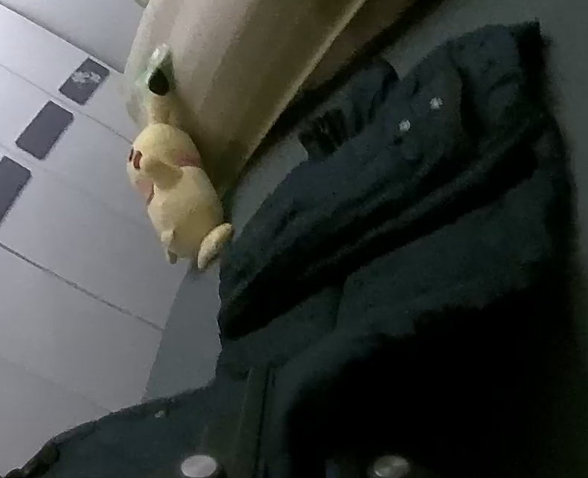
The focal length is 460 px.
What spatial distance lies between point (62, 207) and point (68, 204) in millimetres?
30

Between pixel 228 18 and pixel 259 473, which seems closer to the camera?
pixel 259 473

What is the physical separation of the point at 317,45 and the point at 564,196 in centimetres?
58.6

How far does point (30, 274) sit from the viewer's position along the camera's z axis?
1488 mm

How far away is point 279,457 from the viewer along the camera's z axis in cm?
8.7

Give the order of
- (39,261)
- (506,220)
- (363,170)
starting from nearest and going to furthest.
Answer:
(506,220) → (363,170) → (39,261)

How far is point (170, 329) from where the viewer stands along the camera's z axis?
2.933ft

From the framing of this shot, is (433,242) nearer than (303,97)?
Yes

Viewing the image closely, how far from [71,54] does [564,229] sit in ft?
7.736

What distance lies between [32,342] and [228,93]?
3.813ft

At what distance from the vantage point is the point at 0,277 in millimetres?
1406

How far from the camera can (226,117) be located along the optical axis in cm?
89.3

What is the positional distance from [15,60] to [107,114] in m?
0.569

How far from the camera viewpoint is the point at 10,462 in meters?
1.156

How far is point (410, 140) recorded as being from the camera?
410 millimetres

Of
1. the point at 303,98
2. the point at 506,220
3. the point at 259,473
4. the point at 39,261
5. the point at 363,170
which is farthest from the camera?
the point at 39,261

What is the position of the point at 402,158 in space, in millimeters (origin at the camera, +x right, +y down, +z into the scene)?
(101, -74, 406)

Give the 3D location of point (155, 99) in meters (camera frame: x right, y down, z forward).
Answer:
(-0.302, -0.307, 0.929)

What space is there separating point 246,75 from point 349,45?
7.87 inches

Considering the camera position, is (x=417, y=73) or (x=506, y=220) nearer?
(x=506, y=220)

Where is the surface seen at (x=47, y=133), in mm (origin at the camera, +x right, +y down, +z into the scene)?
(-1082, -474, 1754)

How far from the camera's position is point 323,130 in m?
0.612

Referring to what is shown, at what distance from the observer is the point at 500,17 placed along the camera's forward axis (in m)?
0.461
